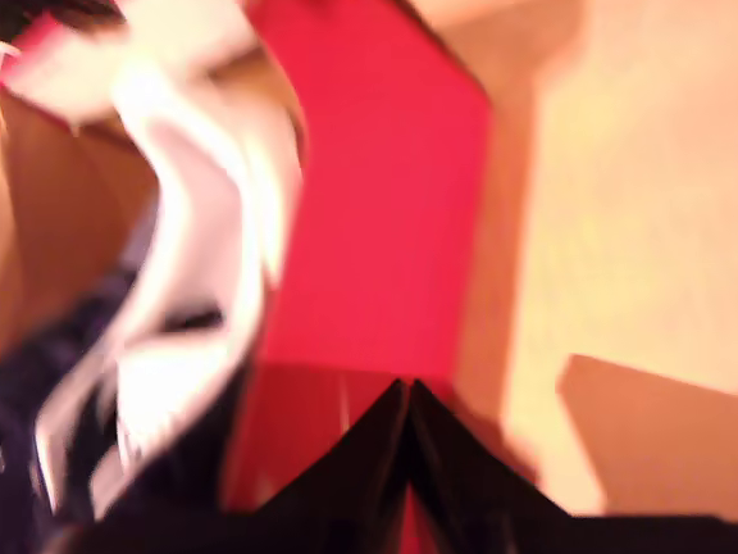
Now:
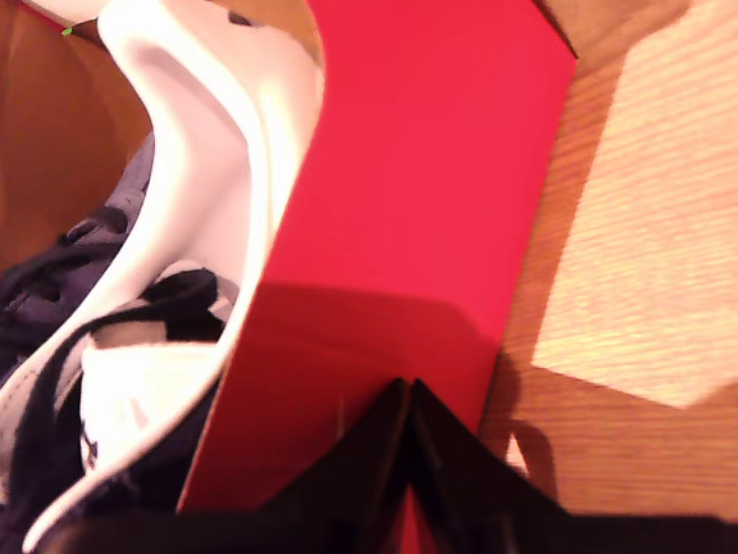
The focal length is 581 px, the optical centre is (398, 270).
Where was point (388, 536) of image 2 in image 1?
on the gripper
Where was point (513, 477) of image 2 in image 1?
on the gripper
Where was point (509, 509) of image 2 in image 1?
on the gripper
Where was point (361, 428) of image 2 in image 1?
on the gripper
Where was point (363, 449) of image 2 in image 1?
on the gripper
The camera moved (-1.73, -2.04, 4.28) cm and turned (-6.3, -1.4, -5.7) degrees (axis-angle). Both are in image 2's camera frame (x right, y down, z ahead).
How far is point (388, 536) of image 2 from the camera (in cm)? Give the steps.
In image 1: it moves with the camera, so can't triangulate
Depth by eye ≈ 9.7 cm
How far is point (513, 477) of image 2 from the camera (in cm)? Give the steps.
In image 1: it moves with the camera, so can't triangulate
Depth by eye ≈ 8.7 cm
